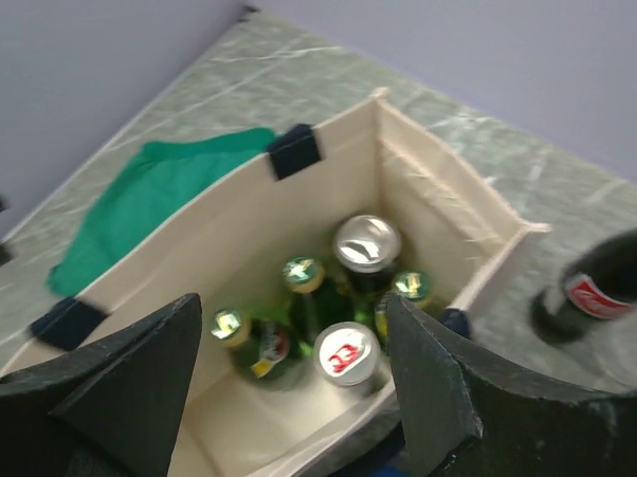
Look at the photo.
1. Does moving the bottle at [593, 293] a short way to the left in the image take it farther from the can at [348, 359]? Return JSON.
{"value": "no"}
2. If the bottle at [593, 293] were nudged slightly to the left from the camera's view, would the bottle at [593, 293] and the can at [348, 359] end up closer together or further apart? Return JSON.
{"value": "closer together"}
